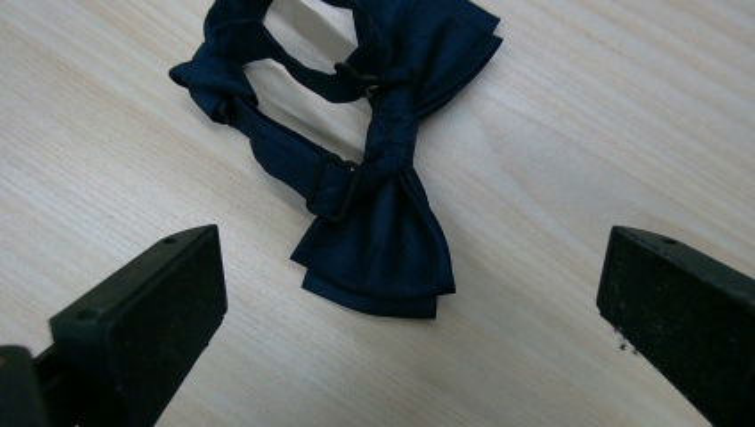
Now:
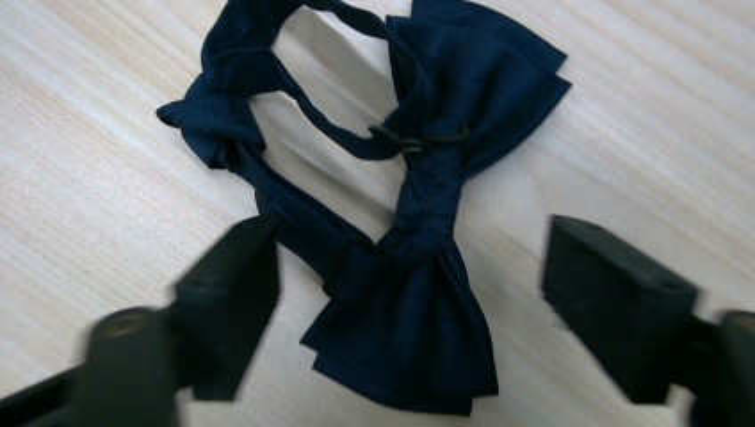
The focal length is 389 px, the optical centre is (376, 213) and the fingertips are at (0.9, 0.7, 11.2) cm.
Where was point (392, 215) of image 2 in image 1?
[362, 153]
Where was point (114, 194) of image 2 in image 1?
[134, 151]
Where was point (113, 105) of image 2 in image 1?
[132, 78]
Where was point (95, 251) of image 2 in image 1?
[117, 199]
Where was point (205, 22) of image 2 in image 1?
[206, 7]
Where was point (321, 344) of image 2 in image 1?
[308, 259]
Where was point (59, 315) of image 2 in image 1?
[89, 255]
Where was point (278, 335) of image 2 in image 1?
[272, 261]
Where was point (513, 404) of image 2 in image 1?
[472, 309]
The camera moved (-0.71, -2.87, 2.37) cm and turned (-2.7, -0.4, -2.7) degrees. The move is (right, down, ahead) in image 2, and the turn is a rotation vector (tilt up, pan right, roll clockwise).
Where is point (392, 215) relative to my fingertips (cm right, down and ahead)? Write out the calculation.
Match in image 1: (362, 153)
Lens distortion: small
Corrected for the turn = (362, 153) rotated by (2.7, 0.4, 2.7) degrees = (368, 134)
Shift in y = 134 - 215 = -81 px
Pixels from centre = 134 - 213 = -79 px
Depth = (focal length · move down - pixels from centre · move ahead) / shift = (389 · (-2.87) - (-79) · 2.37) / (-81) = (-1116.43 - (-187.23)) / (-81) = -929.2 / (-81) = 11.5 cm
Right of the camera = (x - centre x) · depth / focal length = (392 - 376) · 11.5 / 389 = 0.5 cm
Down from the camera = (y - centre y) · depth / focal length = (215 - 213) · 11.5 / 389 = 0.1 cm
From the fingertips = (right, down, depth) - fingertips = (0.5, 0.1, 11.5) - (0.9, 0.7, 11.2) = (-0.4, -0.6, 0.3) cm
Would the fingertips close on that exact spot? yes
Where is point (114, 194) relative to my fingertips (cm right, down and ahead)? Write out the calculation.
Match in image 1: (134, 151)
Lens distortion: small
Corrected for the turn = (134, 151) rotated by (2.7, 0.4, 2.7) degrees = (139, 121)
Shift in y = 121 - 194 = -73 px
Pixels from centre = 121 - 213 = -92 px
Depth = (focal length · move down - pixels from centre · move ahead) / shift = (389 · (-2.87) - (-92) · 2.37) / (-73) = (-1116.43 - (-218.04)) / (-73) = -898.39 / (-73) = 12.3 cm
Right of the camera = (x - centre x) · depth / focal length = (114 - 376) · 12.3 / 389 = -8.3 cm
Down from the camera = (y - centre y) · depth / focal length = (194 - 213) · 12.3 / 389 = -0.6 cm
From the fingertips = (right, down, depth) - fingertips = (-8.3, -0.6, 12.3) - (0.9, 0.7, 11.2) = (-9.2, -1.3, 1.1) cm
Would the fingertips close on that exact spot? no
